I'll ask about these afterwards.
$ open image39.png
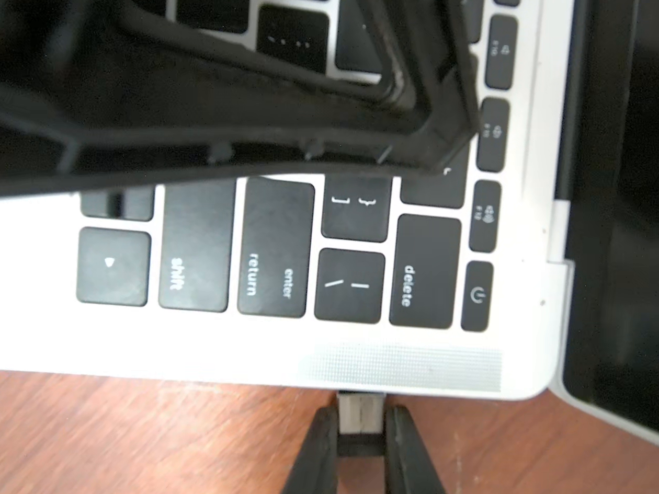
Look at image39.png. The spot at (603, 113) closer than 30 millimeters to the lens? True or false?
False
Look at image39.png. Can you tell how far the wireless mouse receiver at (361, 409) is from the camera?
95 millimeters
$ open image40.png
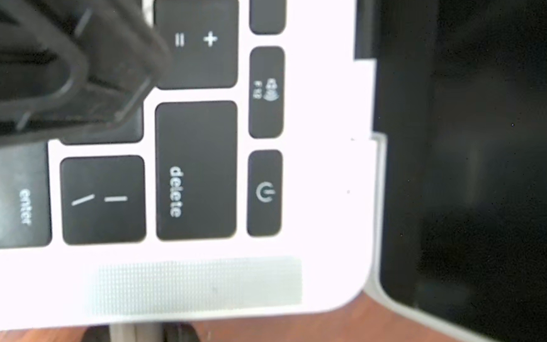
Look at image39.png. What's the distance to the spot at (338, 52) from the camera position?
86 millimeters
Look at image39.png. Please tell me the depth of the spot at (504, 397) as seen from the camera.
94 millimeters
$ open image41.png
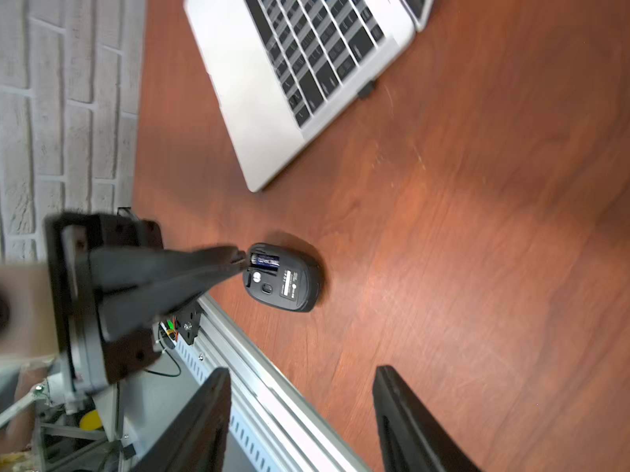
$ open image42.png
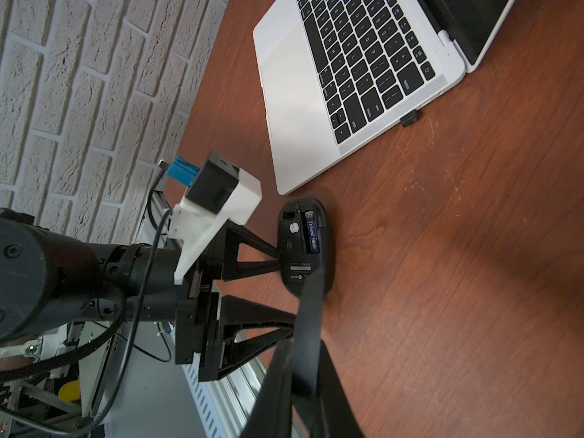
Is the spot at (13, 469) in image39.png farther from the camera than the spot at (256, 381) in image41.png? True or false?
False
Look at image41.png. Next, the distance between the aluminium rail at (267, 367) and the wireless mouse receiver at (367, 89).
313 millimeters
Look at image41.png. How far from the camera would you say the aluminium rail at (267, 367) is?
338 millimeters
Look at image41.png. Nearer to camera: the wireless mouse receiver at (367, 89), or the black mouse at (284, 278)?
The wireless mouse receiver
